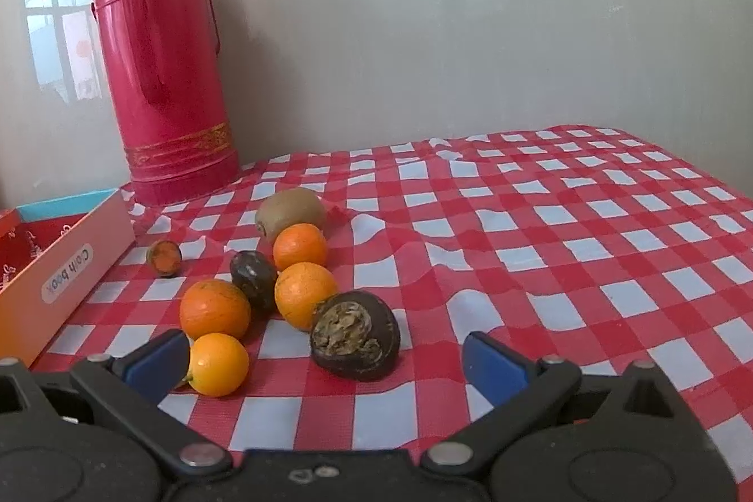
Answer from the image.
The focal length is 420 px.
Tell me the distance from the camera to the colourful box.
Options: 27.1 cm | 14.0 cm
27.1 cm
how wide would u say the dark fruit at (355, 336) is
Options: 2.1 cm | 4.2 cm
4.2 cm
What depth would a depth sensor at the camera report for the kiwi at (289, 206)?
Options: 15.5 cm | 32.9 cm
32.9 cm
